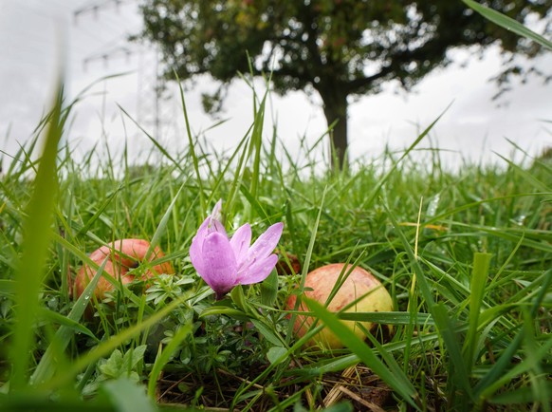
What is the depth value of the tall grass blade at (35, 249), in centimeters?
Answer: 17.3 centimeters
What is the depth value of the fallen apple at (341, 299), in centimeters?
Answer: 41.2 centimeters
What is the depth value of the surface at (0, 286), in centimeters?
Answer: 34.8 centimeters
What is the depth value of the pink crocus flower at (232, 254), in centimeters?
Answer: 31.0 centimeters
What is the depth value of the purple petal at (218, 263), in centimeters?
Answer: 30.6 centimeters
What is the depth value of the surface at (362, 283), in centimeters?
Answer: 41.9 centimeters
